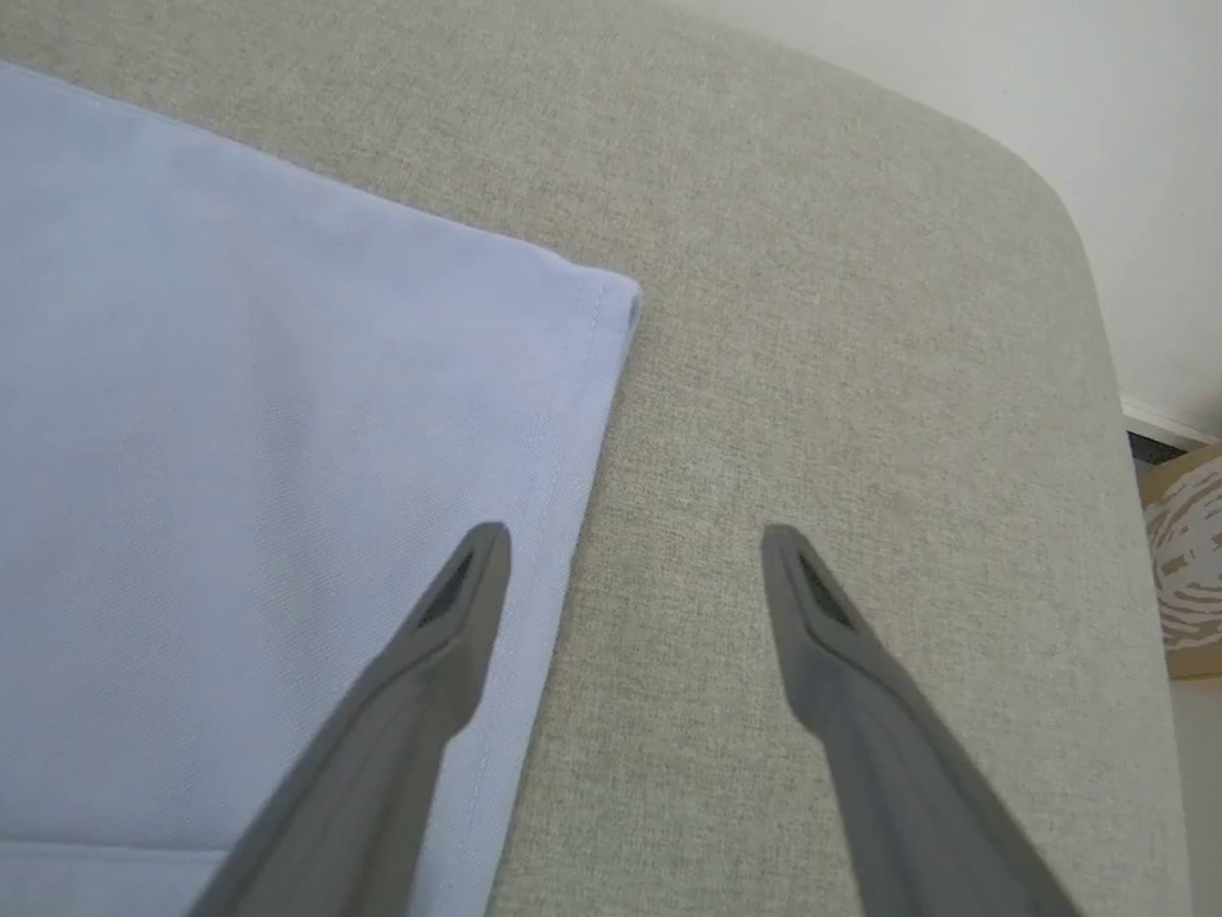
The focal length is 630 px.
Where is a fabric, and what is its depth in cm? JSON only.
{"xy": [198, 376], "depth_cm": 16.2}
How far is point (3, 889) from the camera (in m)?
0.123
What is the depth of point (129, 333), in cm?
16.1
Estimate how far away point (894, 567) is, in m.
0.203
